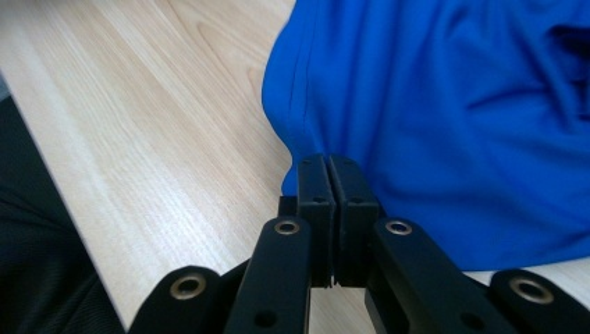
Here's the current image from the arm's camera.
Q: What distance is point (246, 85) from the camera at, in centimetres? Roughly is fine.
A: ~18 centimetres.
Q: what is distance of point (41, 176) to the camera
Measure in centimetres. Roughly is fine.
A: ~24 centimetres.
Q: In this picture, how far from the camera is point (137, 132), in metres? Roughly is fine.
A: ~0.18 metres.
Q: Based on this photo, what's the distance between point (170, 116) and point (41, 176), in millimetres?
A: ~142 millimetres.
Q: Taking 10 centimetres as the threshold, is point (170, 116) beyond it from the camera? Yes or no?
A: Yes.
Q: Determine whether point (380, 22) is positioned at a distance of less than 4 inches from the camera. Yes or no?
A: No.
